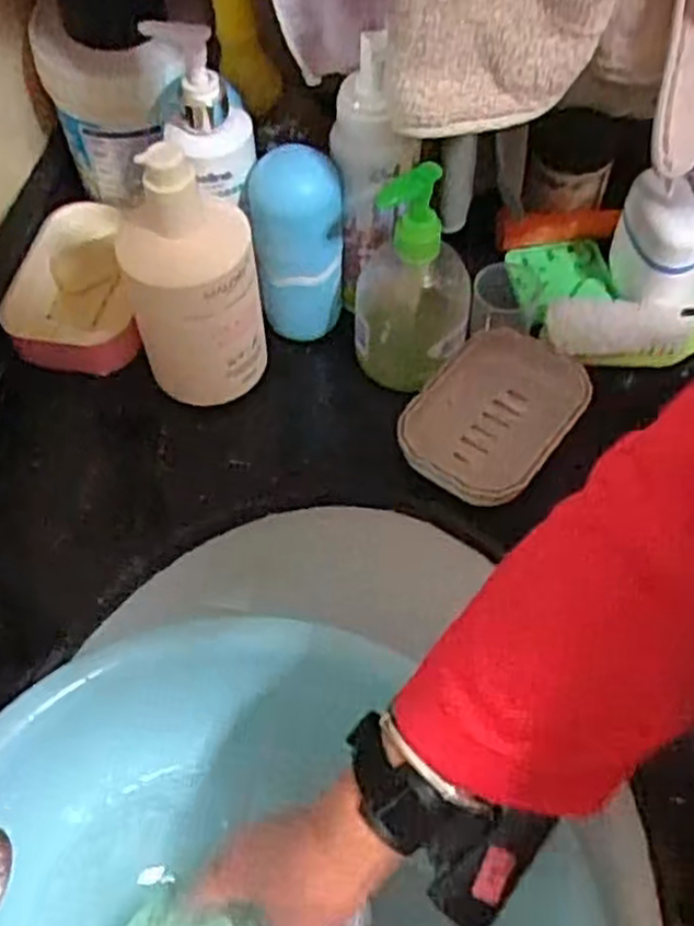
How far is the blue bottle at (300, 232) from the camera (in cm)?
53.0
